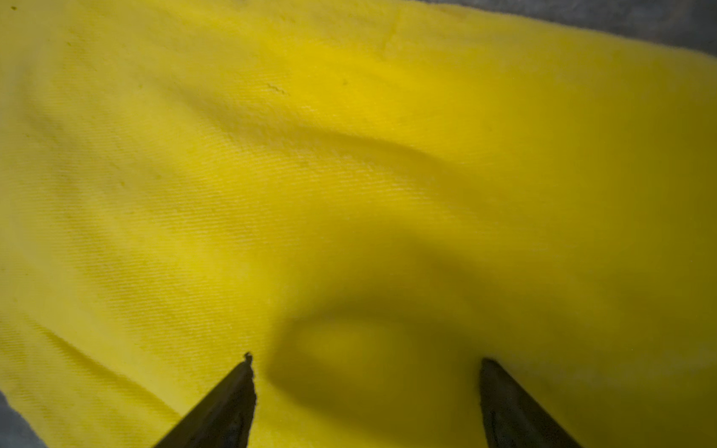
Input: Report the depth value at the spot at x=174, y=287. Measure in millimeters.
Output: Roughly 115 millimeters
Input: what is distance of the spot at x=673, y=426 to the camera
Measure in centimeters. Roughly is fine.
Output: Roughly 8 centimeters
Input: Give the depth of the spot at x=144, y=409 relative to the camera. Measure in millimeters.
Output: Roughly 126 millimeters
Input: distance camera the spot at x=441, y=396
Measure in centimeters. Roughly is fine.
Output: Roughly 10 centimeters
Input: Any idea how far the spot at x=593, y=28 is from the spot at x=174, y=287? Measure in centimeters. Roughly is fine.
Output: Roughly 17 centimeters
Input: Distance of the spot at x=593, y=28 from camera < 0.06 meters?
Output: No
